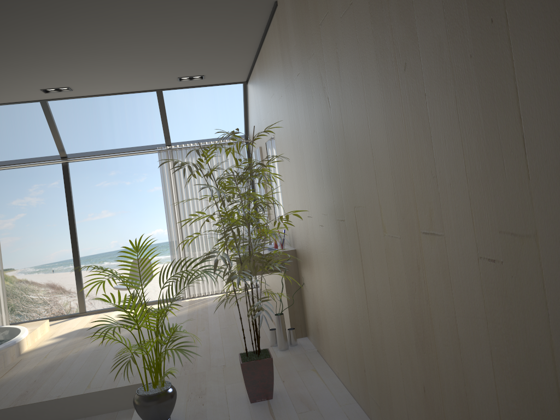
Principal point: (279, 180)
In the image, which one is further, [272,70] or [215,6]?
[272,70]

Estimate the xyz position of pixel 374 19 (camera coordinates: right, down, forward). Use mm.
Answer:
(374, -638, 1917)

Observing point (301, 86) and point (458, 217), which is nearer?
point (458, 217)

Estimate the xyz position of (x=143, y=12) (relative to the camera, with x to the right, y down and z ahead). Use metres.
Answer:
(-1.03, -1.26, 3.63)

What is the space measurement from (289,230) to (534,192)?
11.3ft

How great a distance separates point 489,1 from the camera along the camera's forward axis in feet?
3.93

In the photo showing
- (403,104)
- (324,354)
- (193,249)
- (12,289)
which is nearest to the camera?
(403,104)

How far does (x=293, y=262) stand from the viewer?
4.26m

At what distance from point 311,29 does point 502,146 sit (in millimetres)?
1867

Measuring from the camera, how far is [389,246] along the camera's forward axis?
2057 mm

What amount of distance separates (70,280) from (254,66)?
12916mm

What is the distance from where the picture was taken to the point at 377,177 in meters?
2.10

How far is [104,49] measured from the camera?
4319mm

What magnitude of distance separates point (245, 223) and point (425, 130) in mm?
1637

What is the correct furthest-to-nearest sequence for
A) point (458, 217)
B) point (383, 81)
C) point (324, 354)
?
point (324, 354), point (383, 81), point (458, 217)

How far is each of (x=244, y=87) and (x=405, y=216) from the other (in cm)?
471

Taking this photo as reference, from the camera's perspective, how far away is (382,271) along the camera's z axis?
218 centimetres

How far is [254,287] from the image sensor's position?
6768 millimetres

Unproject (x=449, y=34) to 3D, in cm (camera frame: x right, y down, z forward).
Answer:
(49, -42, 139)

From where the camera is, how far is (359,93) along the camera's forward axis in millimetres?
2194

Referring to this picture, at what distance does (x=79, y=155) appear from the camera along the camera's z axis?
21.3 feet

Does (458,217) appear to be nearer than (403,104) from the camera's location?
Yes

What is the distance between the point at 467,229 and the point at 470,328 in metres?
0.31
